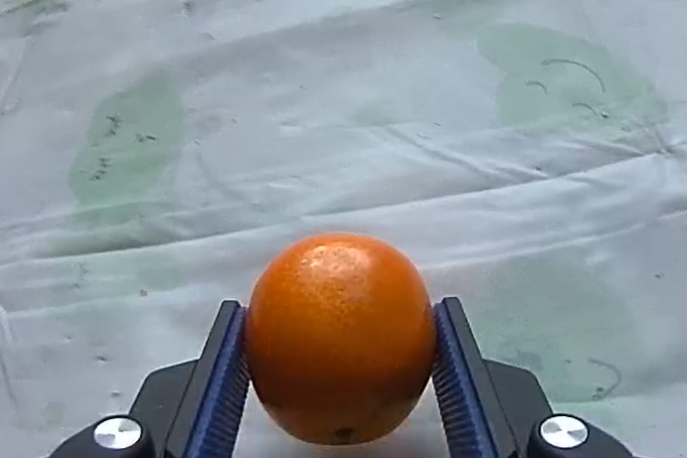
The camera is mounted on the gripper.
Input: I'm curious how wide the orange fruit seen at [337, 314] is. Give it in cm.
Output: 3.4 cm.
